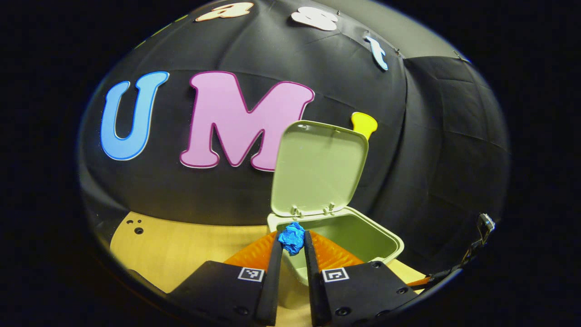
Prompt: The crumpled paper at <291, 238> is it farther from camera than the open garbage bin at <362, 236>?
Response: no

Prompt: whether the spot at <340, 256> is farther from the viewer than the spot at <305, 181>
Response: no

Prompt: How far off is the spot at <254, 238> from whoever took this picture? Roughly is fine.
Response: 47 cm

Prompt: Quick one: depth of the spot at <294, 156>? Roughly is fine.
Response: 23 cm

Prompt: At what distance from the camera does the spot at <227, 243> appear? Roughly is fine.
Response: 41 cm

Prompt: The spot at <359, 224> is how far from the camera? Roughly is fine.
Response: 27 cm

